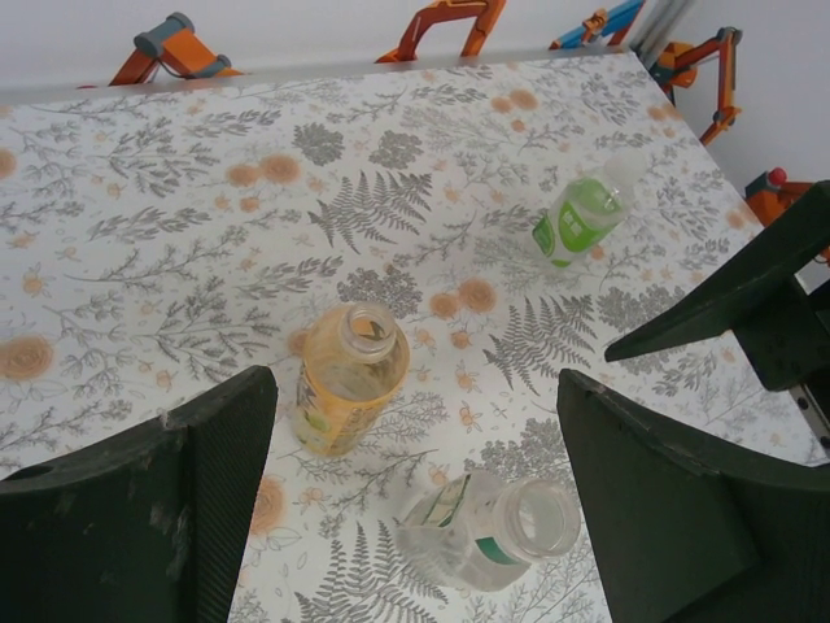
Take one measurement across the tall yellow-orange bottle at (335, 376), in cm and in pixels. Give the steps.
Physical size ≈ 5.7 cm
Edges: (300, 372), (399, 385)
Size in pixels = √((399 − 300)² + (385 − 372)²) = 100 px
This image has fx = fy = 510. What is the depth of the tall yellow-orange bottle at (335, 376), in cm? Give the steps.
Depth = focal length × physical size ÷ size in pixels = 510 × 5.7 ÷ 100 = 29.1 cm
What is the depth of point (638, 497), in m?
0.10
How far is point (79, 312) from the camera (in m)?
0.43
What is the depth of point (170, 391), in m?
0.42
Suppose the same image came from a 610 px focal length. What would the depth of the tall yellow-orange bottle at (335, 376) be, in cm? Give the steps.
Depth = focal length × physical size ÷ size in pixels = 610 × 5.7 ÷ 100 = 34.8 cm
